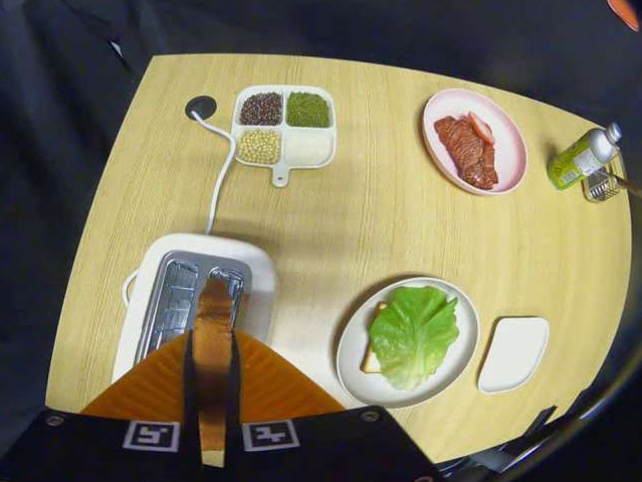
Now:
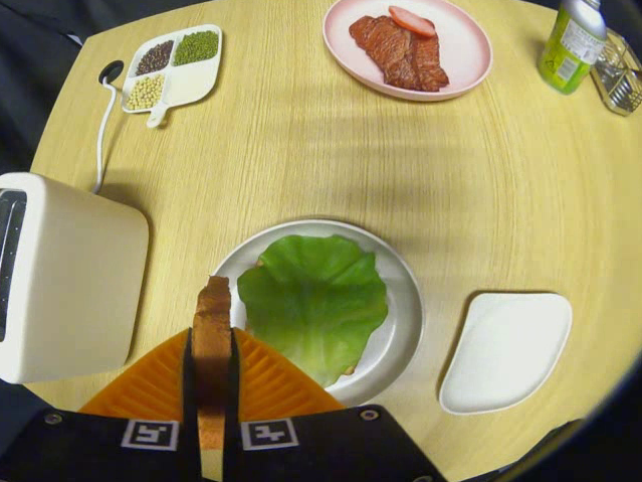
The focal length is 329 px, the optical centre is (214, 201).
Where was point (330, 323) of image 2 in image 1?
[428, 341]
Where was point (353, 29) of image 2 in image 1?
[438, 125]
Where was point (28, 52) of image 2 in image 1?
[65, 52]
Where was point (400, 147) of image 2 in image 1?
[464, 226]
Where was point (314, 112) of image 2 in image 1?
[411, 192]
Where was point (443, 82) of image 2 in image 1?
[495, 181]
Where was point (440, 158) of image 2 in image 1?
[485, 235]
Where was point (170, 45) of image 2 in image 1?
[277, 99]
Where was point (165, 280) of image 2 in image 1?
[293, 323]
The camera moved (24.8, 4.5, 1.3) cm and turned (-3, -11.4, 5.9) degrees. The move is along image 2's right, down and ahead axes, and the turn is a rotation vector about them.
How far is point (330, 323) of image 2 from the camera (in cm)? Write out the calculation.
Match in image 1: (428, 341)
Lens distortion: too large to triangulate
Depth by eye ~ 24.5 cm
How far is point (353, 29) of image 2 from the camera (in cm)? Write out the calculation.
Match in image 1: (438, 125)
Lens distortion: too large to triangulate
Depth by eye ~ 33.3 cm
